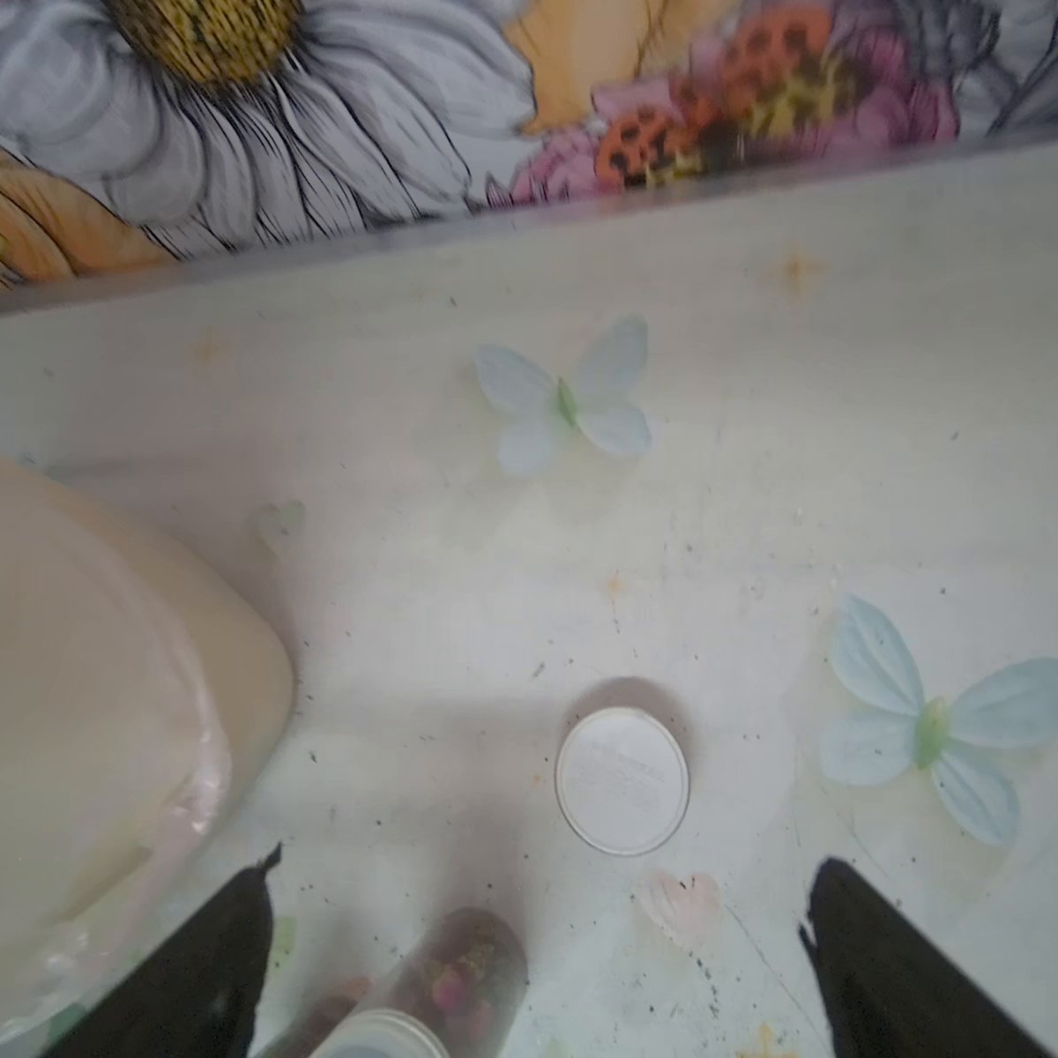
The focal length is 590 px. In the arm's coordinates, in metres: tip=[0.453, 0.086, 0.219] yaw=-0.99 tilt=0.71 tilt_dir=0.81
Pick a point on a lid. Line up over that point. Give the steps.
Lid: at (624, 784)
Going straight down, the gripper lands at: (619, 759)
Offset right in the image ~ 0.002 m
Offset up in the image ~ -0.011 m
Image right, in the arm's axes = (cos(yaw), sin(yaw)) = (cos(-0.99), sin(-0.99)) = (0.549, -0.836)
Image up, in the arm's axes = (-sin(yaw), cos(yaw)) = (0.836, 0.549)
Move = offset right * image right + offset up * image up = 0.002 * (0.549, -0.836) + (-0.011) * (0.836, 0.549) = (-0.008, -0.008) m
Target = tip + move = (0.453, 0.086) + (-0.008, -0.008) = (0.445, 0.078) m
Length of the move = sqrt((-0.008)**2 + (-0.008)**2) = 0.011 m
Lined up to begin with (within 0.02 m)? 0.011 < 0.02, so yes
